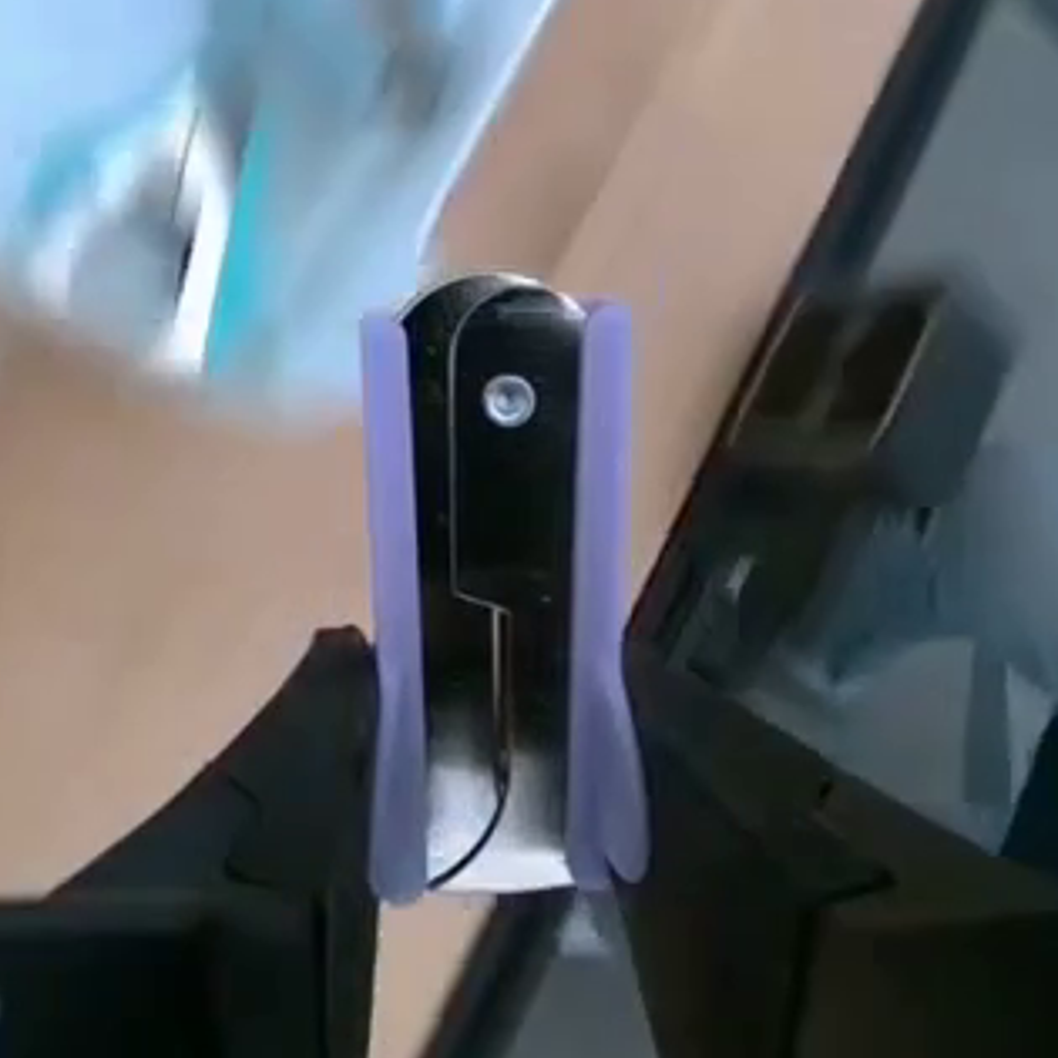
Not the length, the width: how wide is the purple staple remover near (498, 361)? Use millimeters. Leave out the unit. 20
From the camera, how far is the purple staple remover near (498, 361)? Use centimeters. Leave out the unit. 8.7
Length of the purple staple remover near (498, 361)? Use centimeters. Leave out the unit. 5.3
